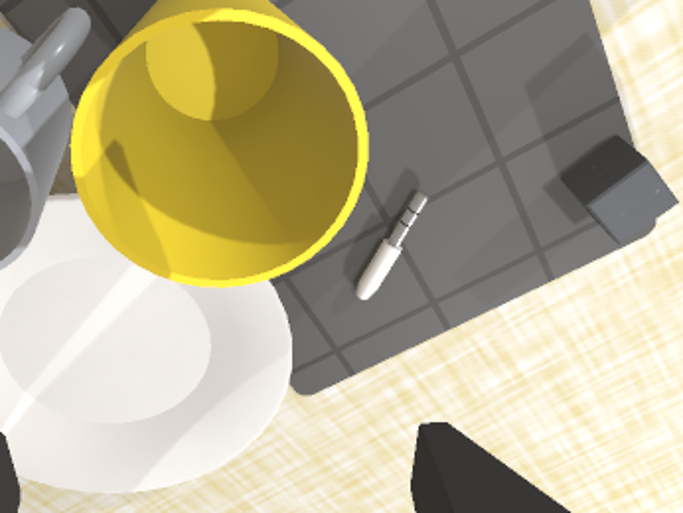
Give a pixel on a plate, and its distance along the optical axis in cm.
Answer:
(99, 362), 38.1 cm

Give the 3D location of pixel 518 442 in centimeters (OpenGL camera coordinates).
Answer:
(11.0, -11.8, -47.4)

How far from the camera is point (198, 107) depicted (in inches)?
12.55

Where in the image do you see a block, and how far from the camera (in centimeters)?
(620, 190), 34.7 centimeters

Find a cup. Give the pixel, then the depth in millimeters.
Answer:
(218, 139), 310 millimeters

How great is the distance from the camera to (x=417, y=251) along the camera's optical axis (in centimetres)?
38.3

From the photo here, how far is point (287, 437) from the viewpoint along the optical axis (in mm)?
440

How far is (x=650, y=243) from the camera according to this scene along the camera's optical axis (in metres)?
0.407

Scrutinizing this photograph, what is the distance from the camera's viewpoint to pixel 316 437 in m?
0.444

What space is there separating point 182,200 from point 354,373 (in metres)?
0.189

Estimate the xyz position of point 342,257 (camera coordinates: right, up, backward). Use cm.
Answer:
(0.0, -0.1, -37.7)

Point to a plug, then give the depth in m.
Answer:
(389,249), 0.368 m

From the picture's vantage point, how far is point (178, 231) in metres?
0.252

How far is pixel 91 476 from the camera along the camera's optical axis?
408 mm

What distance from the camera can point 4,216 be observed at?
0.290 metres
